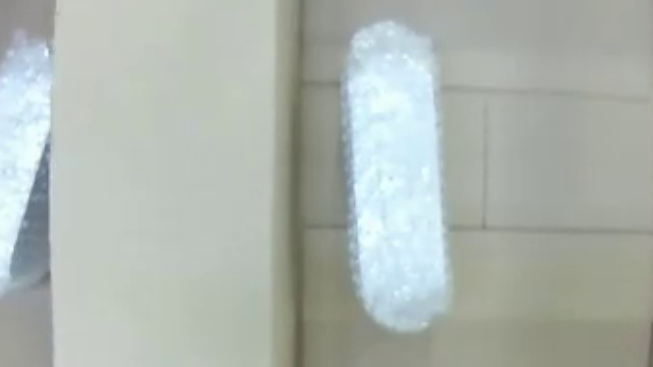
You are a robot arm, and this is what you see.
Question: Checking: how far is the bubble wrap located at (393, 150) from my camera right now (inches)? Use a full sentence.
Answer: From where the picture was taken, the bubble wrap located at (393, 150) is about 14.9 in away.

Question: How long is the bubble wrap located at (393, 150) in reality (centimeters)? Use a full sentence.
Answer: Judging from the image, the bubble wrap located at (393, 150) is about 17.1 cm long.

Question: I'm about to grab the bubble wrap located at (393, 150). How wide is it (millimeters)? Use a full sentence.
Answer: Width-wise, the bubble wrap located at (393, 150) comes in at 52 mm.

